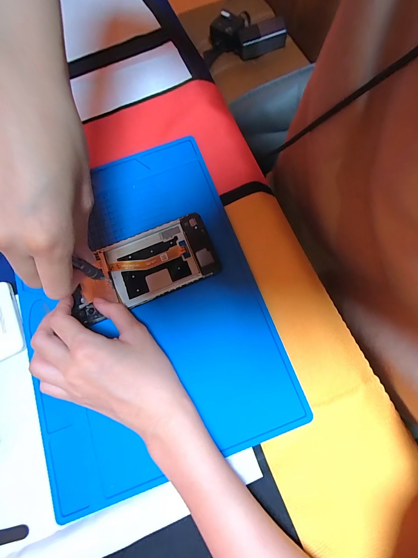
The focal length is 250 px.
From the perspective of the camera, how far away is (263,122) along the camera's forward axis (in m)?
0.517

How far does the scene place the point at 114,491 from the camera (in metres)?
0.218

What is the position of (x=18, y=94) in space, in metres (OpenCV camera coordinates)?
(-0.087, -0.084, 0.116)

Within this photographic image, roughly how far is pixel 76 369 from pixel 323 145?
292 mm

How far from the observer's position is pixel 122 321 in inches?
8.74

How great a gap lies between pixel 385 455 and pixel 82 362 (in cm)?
25.8

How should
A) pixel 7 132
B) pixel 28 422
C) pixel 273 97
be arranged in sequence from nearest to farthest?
1. pixel 7 132
2. pixel 28 422
3. pixel 273 97

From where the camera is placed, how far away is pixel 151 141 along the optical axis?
1.037 feet

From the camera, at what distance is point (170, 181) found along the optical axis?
0.284 m

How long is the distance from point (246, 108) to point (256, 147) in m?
0.077

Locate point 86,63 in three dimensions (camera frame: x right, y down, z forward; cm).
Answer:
(-17.1, -30.1, 35.1)

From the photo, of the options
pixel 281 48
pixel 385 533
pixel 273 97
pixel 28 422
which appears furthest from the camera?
pixel 281 48

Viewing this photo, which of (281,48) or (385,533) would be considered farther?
(281,48)

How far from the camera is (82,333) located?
197 millimetres

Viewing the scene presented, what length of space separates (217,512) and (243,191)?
10.74 inches

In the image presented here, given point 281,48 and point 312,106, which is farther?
point 281,48

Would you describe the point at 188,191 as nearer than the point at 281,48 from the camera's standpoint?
Yes

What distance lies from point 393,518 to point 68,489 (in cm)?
26.5

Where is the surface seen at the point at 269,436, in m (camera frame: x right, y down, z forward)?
(0.052, 0.133, 0.218)

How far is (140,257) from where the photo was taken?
0.263 metres

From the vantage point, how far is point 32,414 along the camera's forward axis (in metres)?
0.245

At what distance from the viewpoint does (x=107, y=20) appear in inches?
14.10

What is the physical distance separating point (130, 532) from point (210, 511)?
0.089 meters
